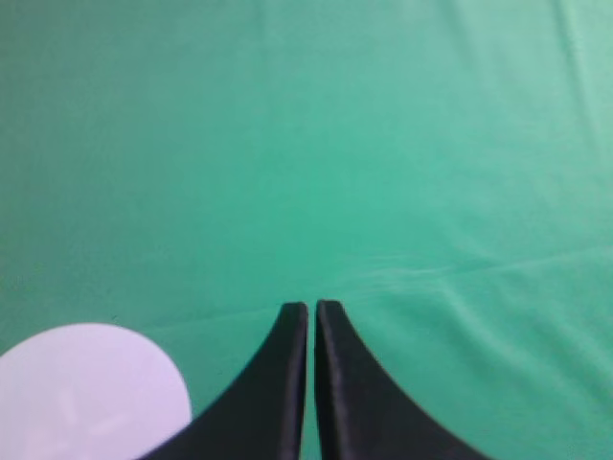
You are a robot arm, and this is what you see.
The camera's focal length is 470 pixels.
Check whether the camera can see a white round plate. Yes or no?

Yes

